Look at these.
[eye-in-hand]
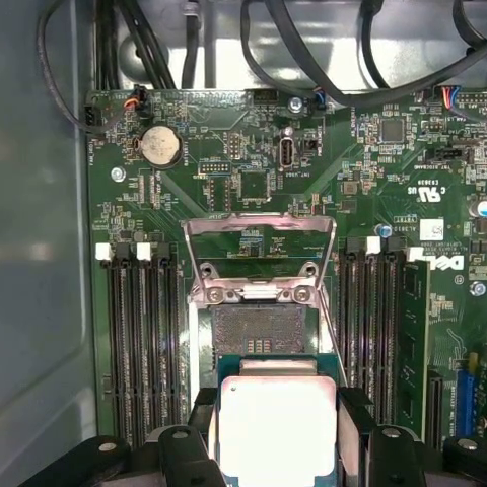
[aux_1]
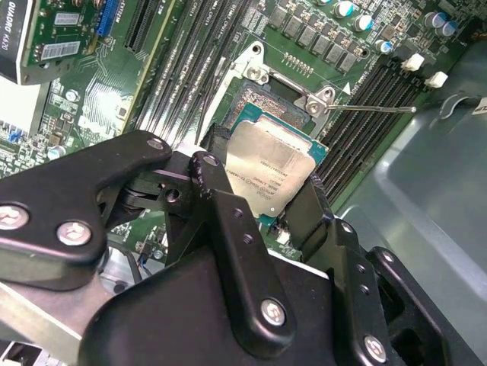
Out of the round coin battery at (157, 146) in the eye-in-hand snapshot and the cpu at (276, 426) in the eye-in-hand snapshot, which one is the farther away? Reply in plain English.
Probably the round coin battery.
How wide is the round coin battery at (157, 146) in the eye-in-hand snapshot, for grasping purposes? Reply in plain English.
My estimate is 0.023 metres.
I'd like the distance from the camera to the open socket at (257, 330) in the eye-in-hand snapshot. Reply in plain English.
Depth: 0.218 metres.
